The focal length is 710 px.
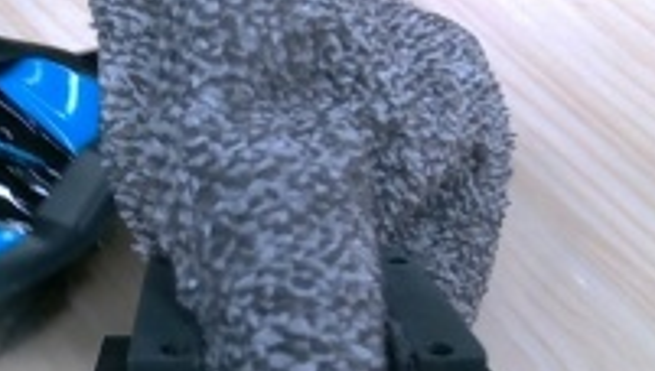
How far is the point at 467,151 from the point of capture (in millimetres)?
126

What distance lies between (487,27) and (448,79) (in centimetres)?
8.9

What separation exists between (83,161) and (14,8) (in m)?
0.086

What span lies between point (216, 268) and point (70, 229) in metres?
0.057

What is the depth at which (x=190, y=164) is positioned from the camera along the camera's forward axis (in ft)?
0.289

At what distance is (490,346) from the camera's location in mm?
153

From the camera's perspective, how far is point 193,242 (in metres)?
0.086

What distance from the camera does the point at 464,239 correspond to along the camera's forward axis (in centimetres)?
13.0

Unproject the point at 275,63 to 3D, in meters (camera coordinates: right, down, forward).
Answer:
(-0.007, -0.016, 0.094)

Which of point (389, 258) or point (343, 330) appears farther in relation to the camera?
point (389, 258)

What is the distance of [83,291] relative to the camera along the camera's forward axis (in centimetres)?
14.9

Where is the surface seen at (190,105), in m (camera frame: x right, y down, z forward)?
(-0.018, -0.010, 0.091)

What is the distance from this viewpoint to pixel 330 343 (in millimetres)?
77

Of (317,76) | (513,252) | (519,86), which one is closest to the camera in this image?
(317,76)

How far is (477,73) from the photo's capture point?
0.132m

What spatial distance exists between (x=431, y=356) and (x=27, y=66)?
4.35 inches

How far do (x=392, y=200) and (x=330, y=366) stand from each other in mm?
38

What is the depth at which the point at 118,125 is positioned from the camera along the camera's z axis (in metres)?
0.100

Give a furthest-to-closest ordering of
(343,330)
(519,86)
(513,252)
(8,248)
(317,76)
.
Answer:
(519,86) > (513,252) > (8,248) > (317,76) > (343,330)

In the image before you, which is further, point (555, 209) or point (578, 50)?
point (578, 50)

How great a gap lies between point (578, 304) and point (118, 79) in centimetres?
11.1

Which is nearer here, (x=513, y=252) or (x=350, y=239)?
(x=350, y=239)

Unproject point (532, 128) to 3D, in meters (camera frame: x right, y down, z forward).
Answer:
(0.050, -0.014, 0.188)
